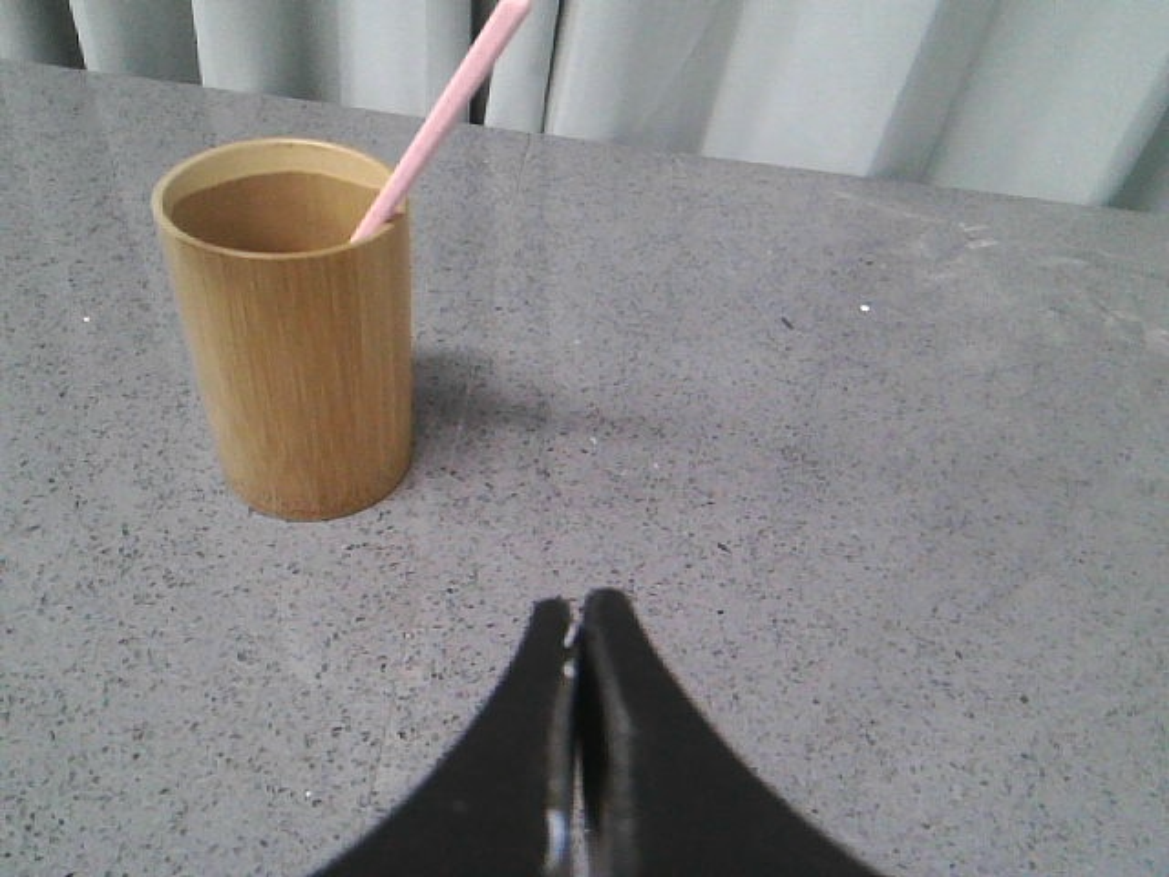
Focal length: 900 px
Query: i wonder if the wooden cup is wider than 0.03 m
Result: Yes
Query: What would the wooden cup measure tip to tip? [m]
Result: 0.146
